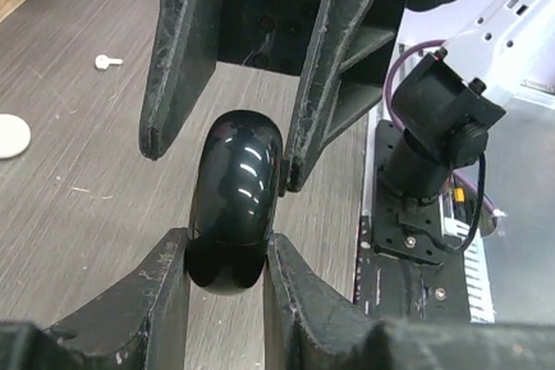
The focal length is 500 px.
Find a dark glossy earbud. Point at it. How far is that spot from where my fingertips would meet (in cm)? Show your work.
Where the fingertips would meet: pixel (221, 241), depth ≈ 14.9 cm
Dark glossy earbud: pixel (242, 159), depth ≈ 11.9 cm
Forward = object depth - fingertip depth = 11.9 - 14.9 = -3.0 cm
Right of the fingertips ≈ 0.5 cm
Down from the fingertips ≈ -2.3 cm
Distance = √(forward² + right² + down²) = √((-3.0)² + 0.5² + (-2.3)²) = 3.8 cm
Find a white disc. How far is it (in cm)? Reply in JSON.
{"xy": [3, 136], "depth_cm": 47.3}
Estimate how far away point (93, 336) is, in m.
0.072
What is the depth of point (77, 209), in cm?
45.1
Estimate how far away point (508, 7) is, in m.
0.398
